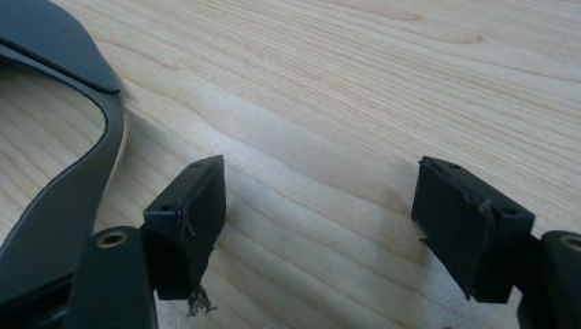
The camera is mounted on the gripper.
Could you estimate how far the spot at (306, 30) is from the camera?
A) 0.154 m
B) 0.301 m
A

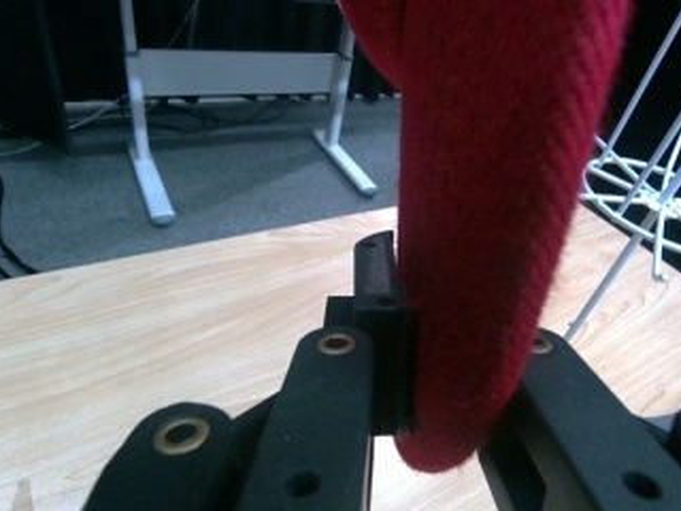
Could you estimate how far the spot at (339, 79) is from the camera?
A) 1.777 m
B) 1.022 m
A

